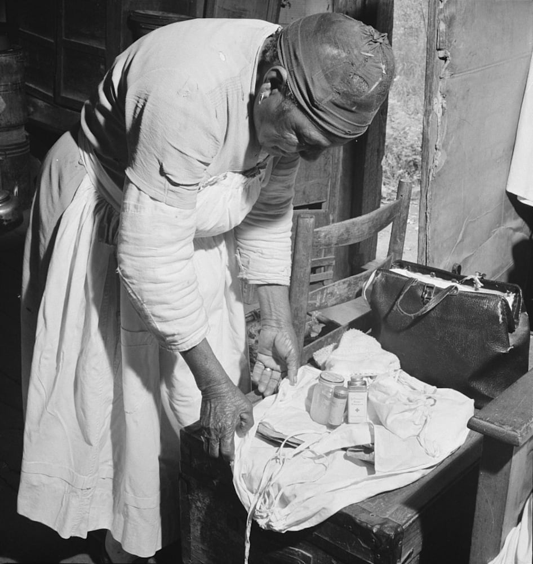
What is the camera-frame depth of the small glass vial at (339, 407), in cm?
210.0
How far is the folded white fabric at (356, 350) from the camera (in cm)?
248.0
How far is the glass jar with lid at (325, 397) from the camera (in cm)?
214.6
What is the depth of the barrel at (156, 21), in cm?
375.8
